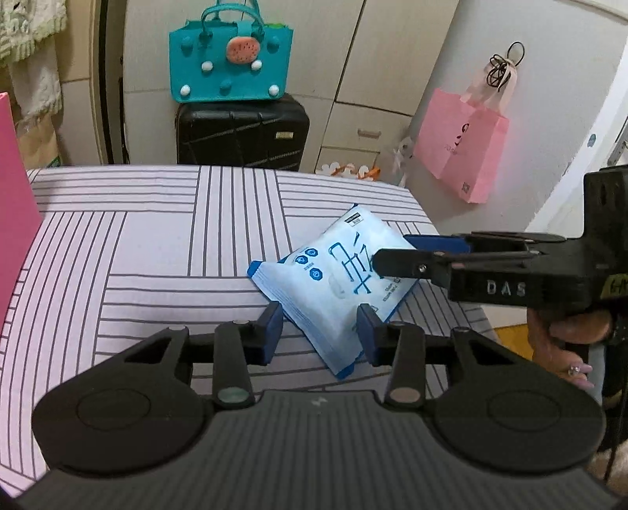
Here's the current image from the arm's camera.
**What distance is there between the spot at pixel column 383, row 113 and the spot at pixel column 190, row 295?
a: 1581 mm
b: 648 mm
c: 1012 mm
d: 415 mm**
c

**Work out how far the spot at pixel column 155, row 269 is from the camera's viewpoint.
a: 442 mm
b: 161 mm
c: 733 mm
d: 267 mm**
b

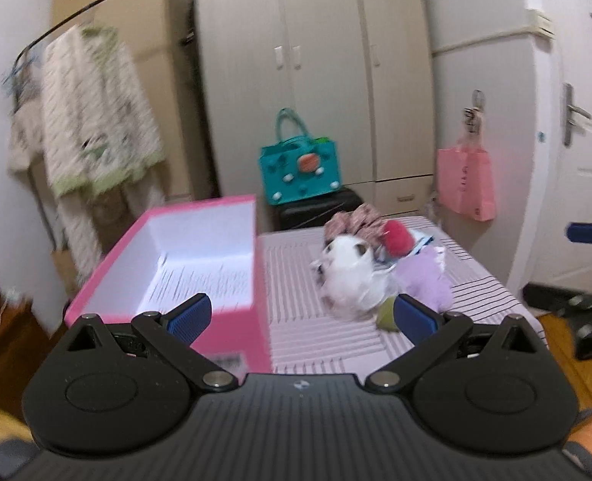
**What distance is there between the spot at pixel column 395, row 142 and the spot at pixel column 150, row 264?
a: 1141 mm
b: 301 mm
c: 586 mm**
a

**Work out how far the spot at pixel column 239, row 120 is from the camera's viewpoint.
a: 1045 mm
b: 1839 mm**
a

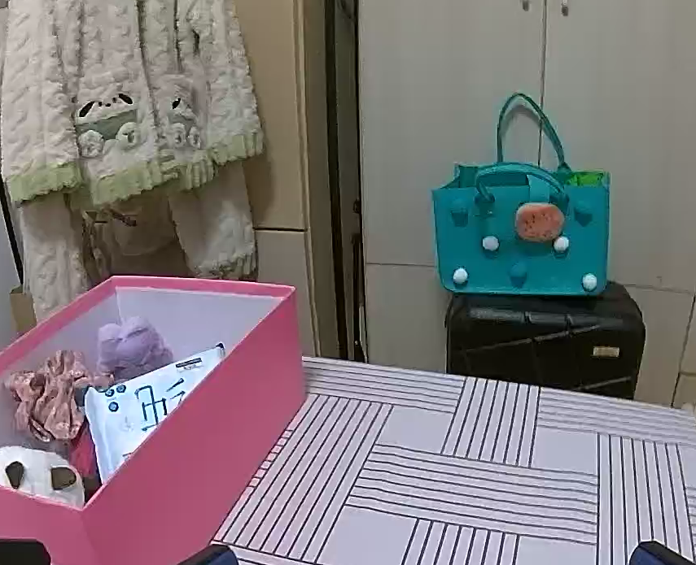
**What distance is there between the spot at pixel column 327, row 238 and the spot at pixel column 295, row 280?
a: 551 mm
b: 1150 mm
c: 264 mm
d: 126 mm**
d

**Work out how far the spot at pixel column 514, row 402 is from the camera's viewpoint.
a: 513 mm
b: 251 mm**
a

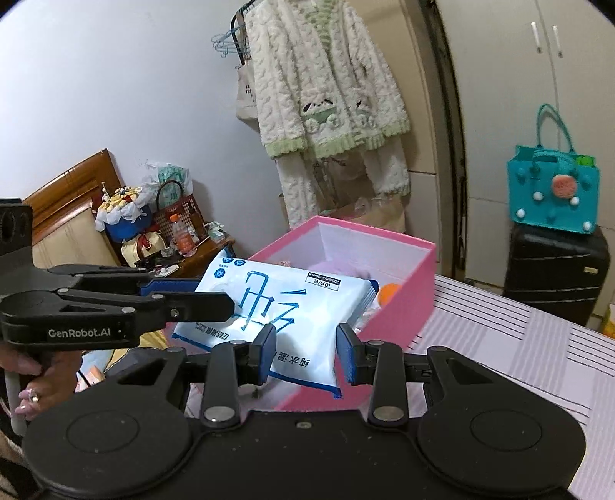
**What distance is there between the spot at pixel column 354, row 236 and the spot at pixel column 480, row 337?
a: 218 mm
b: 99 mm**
a

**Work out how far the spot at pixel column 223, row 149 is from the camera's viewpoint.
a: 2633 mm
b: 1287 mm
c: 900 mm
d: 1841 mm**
b

